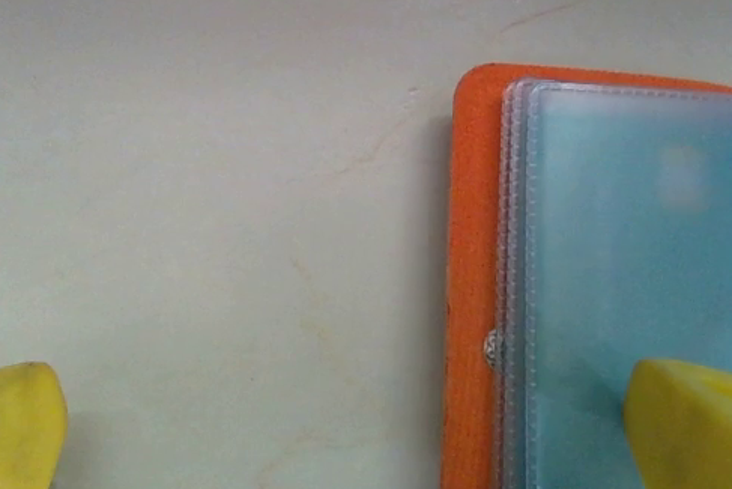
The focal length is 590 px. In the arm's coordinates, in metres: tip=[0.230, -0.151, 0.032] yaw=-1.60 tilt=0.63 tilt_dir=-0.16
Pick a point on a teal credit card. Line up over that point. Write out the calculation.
Teal credit card: pixel (665, 209)
Where the gripper would land: (333, 373)
Gap right in the picture ≈ 0.056 m
Gap up in the picture ≈ 0.029 m
Picture right, in the arm's axes = (cos(yaw), sin(yaw)) = (cos(-1.60), sin(-1.60)) = (-0.029, -1.000)
Picture up, in the arm's axes = (-sin(yaw), cos(yaw)) = (1.000, -0.029)
Move = gap right × picture right + gap up × picture up = 0.056 × (-0.029, -1.000) + 0.029 × (1.000, -0.029) = (0.027, -0.057) m
Goal = tip + move = (0.230, -0.151) + (0.027, -0.057) = (0.257, -0.208) m
Distance to move = √(0.027² + (-0.057)²) = 0.063 m
Lined up to begin with (within 0.02 m)? 0.063 ≥ 0.02, so no
